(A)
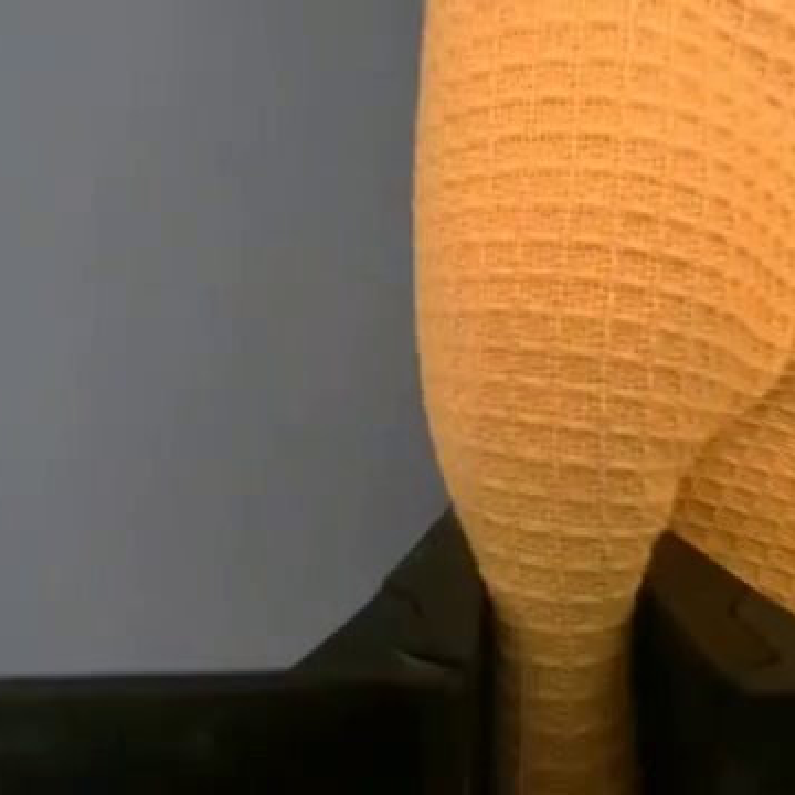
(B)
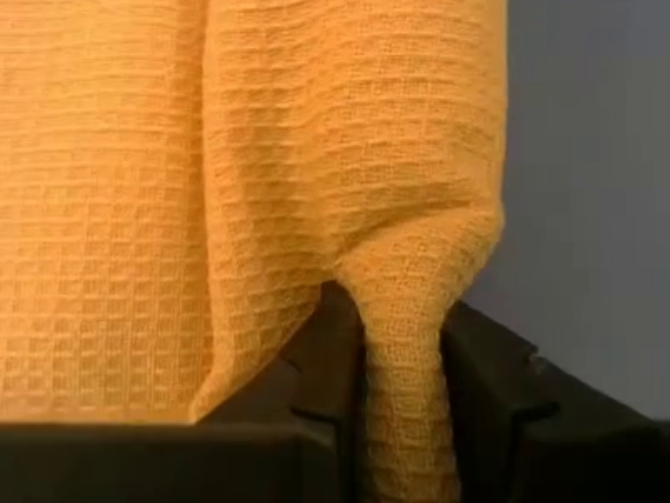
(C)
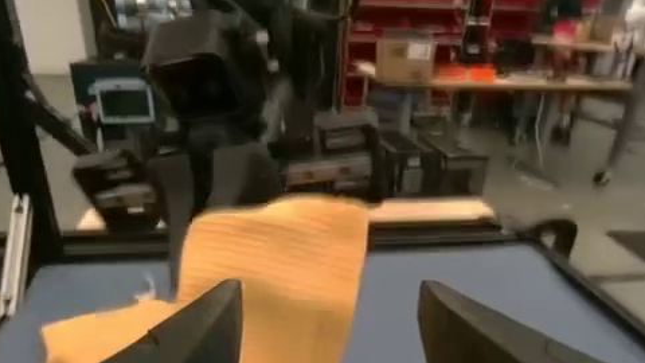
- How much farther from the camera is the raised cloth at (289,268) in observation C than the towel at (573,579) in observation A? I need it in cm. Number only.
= 10.6
